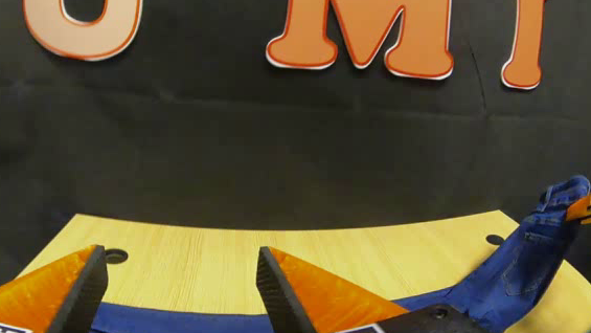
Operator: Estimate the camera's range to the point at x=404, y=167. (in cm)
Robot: 67.8 cm
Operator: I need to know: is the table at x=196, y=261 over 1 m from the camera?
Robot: No
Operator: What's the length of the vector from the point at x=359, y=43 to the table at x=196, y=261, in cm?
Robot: 48.6 cm
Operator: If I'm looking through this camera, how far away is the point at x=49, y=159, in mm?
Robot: 491 mm
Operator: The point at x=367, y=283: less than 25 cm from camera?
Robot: No
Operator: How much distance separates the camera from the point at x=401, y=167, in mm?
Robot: 676 mm
